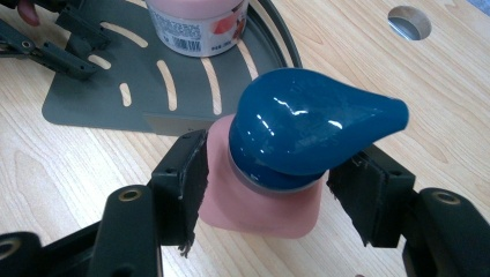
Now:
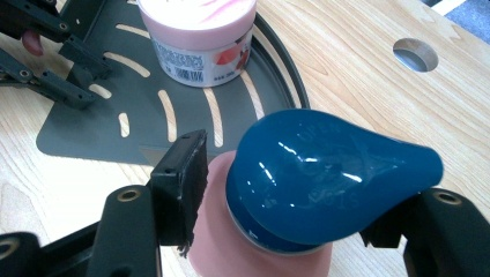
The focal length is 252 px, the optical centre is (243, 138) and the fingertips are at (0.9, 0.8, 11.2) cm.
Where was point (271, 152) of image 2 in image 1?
[266, 105]
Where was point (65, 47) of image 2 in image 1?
[62, 17]
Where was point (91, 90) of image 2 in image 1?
[91, 61]
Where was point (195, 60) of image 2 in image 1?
[193, 29]
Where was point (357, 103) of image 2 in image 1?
[350, 71]
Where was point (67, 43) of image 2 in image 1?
[64, 12]
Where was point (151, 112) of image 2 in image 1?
[151, 82]
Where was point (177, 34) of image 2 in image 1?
[174, 2]
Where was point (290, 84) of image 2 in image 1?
[285, 53]
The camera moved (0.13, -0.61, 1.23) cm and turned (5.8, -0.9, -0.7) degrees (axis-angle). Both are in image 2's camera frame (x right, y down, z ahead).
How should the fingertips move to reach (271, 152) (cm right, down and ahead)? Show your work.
Match in image 1: (266, 105)
Lens distortion: small
With the camera's turn undone = (266, 105) rotated by (-5.8, 0.9, 0.7) degrees = (270, 131)
Parallax in y = 131 - 152 = -21 px
Pixels from centre = 131 - 138 = -7 px
Depth = (focal length × move down - pixels from centre × move ahead) / parallax = (252 × (-0.61) - (-7) × 1.23) / (-21) = (-153.72 - (-8.61)) / (-21) = -145.11 / (-21) = 6.9 cm
Right of the camera = (x - centre x) × depth / focal length = (271 - 243) × 6.9 / 252 = 0.8 cm
Down from the camera = (y - centre y) × depth / focal length = (152 - 138) × 6.9 / 252 = 0.4 cm
From the fingertips = (right, down, depth) - fingertips = (0.8, 0.4, 6.9) - (0.9, 0.8, 11.2) = (-0.1, -0.4, -4.3) cm
If I closed now, would that point be between the fingertips? maybe
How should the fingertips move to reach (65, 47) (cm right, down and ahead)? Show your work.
Match in image 1: (62, 17)
Lens distortion: small
With the camera's turn undone = (62, 17) rotated by (-5.8, 0.9, 0.7) degrees = (77, 46)
Parallax in x = 77 - 65 = 12 px
Pixels from centre = 77 - 243 = -166 px
Depth = (focal length × move right - pixels from centre × move ahead) / parallax = (252 × 0.13 - (-166) × 1.23) / 12 = (32.76 - (-204.18)) / 12 = 236.94 / 12 = 19.7 cm
Right of the camera ≈ -14.1 cm
Down from the camera ≈ -7.3 cm
From the fingertips = (right, down, depth) - fingertips = (-14.1, -7.3, 19.7) - (0.9, 0.8, 11.2) = (-15.0, -8.1, 8.5) cm
If I closed now, would that point be between the fingertips? no
